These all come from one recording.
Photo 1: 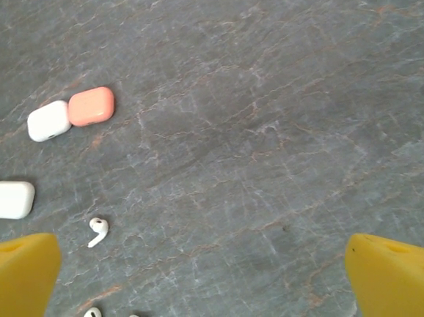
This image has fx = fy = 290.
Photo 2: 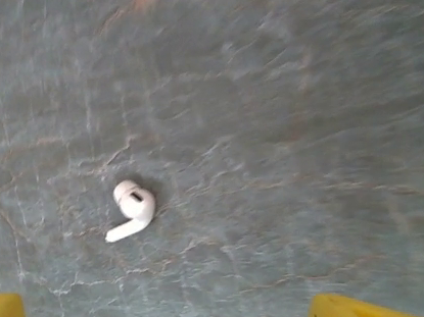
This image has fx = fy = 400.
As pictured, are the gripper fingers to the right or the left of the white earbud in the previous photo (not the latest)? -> Right
